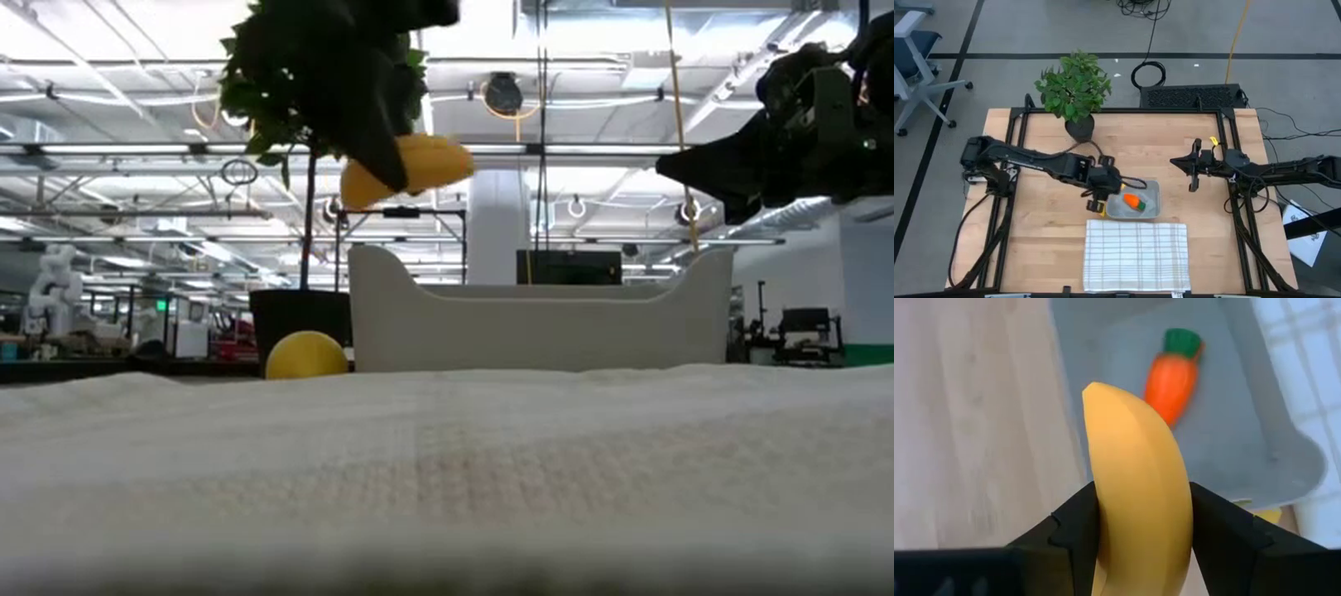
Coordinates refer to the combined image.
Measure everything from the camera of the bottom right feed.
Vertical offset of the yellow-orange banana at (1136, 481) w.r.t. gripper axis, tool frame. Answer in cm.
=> 2.0 cm up
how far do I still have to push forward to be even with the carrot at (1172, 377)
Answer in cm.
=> 11.2 cm
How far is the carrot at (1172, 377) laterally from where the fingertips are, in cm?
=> 2.7 cm to the right
